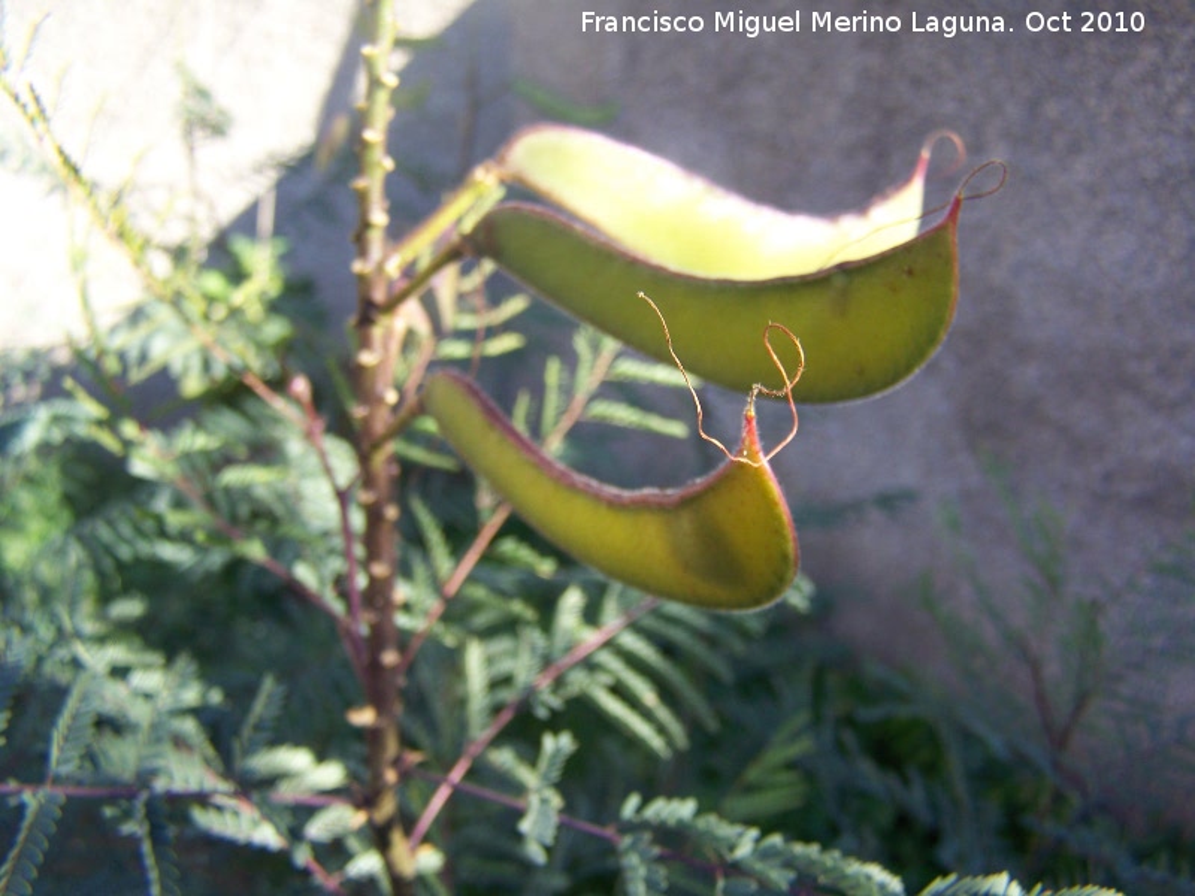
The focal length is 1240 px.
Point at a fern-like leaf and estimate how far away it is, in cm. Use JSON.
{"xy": [545, 796], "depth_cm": 23.7}
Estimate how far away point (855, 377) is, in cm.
18.7
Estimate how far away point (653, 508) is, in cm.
19.4
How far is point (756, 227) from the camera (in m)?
0.21
